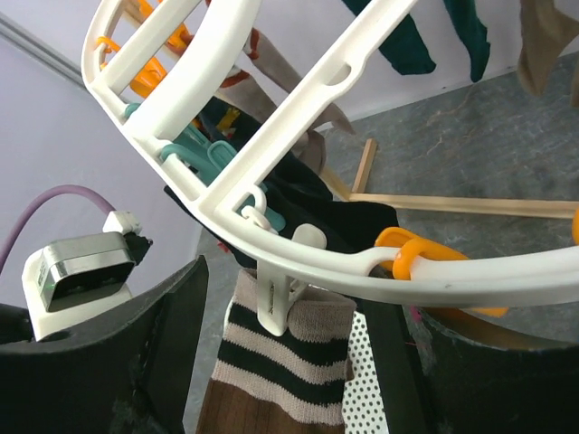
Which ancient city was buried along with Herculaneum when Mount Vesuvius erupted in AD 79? Pompeii was buried along with Herculaneum by that eruption.
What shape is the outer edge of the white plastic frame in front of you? Curved and rounded
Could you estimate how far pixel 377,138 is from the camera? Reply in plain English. About 73.0 cm.
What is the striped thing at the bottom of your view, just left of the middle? It is a knitted piece of clothing with beige and black stripes that looks like a sock.
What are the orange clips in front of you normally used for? Holding laundry while it dries
